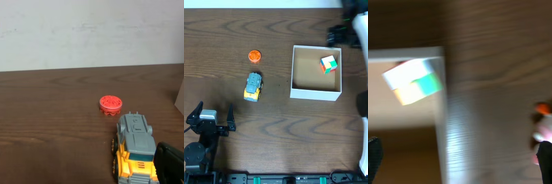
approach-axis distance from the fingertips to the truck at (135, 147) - 95 mm
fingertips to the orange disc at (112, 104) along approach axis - 259 mm
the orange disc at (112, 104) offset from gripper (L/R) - Right 90 mm
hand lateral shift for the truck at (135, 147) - Right 84 mm
